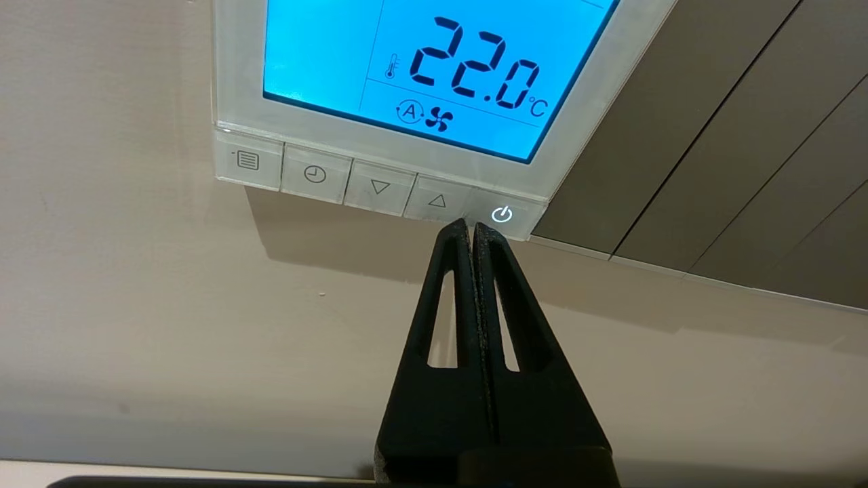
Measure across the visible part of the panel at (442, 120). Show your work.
Real size ≈ 8.9 cm
Edges: (213, 120), (599, 120)
Size in pixels = 599 − 213 = 386 px
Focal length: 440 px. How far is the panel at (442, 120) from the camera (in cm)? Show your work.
Distance = focal length × real size / size in pixels = 440 × 8.9 / 386 = 10.1 cm
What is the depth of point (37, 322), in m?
0.171
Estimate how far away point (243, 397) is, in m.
0.219
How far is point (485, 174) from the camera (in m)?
0.113
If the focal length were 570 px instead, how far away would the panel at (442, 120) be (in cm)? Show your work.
Distance = focal length × real size / size in pixels = 570 × 8.9 / 386 = 13.1 cm
